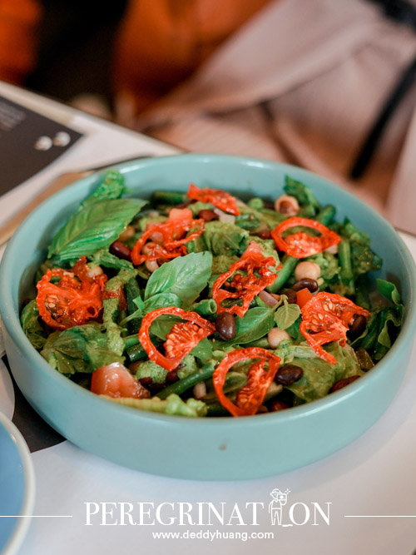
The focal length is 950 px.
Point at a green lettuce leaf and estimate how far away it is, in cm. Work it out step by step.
Location: (165, 405)
Edge pixels: (101, 396), (206, 409)
Size in the image = √((206 - 101)² + (409 - 396)²) = 106 px
Actual size ≈ 4.7 cm
Depth = focal length × actual size / size in the image = 950 × 4.7 / 106 = 42.1 cm
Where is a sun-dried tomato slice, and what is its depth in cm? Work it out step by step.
Location: (175, 336)
Edge pixels: (145, 349), (210, 322)
Size in the image = √((210 - 145)² + (349 - 322)²) = 70 px
Actual size ≈ 3.3 cm
Depth = focal length × actual size / size in the image = 950 × 3.3 / 70 = 44.8 cm
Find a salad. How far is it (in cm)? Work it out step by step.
Location: (210, 300)
Edge pixels: (27, 300), (400, 307)
Size in the image = √((400 - 27)² + (307 - 300)²) = 373 px
Actual size ≈ 18.8 cm
Depth = focal length × actual size / size in the image = 950 × 18.8 / 373 = 47.9 cm
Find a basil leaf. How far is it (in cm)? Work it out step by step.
Location: (93, 228)
Edge pixels: (47, 255), (145, 200)
Size in the image = √((145 - 47)² + (255 - 200)²) = 112 px
Actual size ≈ 6.1 cm
Depth = focal length × actual size / size in the image = 950 × 6.1 / 112 = 51.7 cm
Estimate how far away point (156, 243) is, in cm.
52.0
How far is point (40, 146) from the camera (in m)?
0.622
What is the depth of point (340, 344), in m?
0.469
